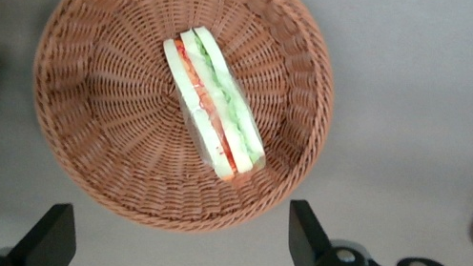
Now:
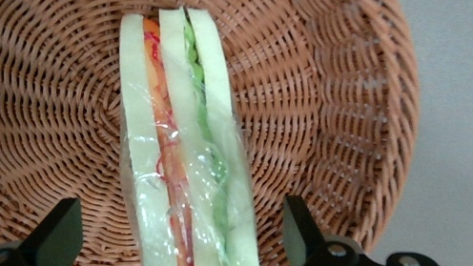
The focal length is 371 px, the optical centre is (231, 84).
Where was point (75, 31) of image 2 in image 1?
[141, 57]
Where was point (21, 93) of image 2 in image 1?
[121, 99]
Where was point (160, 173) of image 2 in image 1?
[201, 106]
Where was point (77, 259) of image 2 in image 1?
[175, 186]
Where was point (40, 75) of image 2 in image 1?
[129, 86]
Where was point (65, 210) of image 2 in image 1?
on the gripper
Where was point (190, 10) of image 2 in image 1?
[195, 29]
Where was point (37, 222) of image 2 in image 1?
[147, 171]
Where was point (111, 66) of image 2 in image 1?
[164, 70]
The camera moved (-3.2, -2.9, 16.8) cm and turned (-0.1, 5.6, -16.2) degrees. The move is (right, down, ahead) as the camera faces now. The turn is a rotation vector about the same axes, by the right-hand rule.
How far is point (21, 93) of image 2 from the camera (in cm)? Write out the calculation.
Match in image 1: (121, 99)
Lens distortion: small
Corrected for the turn = (121, 99) rotated by (0.1, -5.6, 16.2) degrees = (81, 61)
Disparity in x = 81 - 21 = 60 px
Pixels from centre = 81 - 231 = -150 px
Depth = (focal length * move right - pixels from centre * move ahead) / disparity = (371 * (-3.2) - (-150) * 16.8) / 60 = (-1187.2 - (-2520)) / 60 = 1332.8 / 60 = 22.2 cm
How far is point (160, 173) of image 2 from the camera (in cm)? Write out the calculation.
Match in image 1: (201, 106)
Lens distortion: small
Corrected for the turn = (201, 106) rotated by (0.1, -5.6, 16.2) degrees = (160, 91)
Disparity in y = 91 - 173 = -82 px
Pixels from centre = 91 - 84 = 7 px
Depth = (focal length * move down - pixels from centre * move ahead) / disparity = (371 * (-2.9) - 7 * 16.8) / (-82) = (-1075.9 - 117.6) / (-82) = -1193.5 / (-82) = 14.6 cm
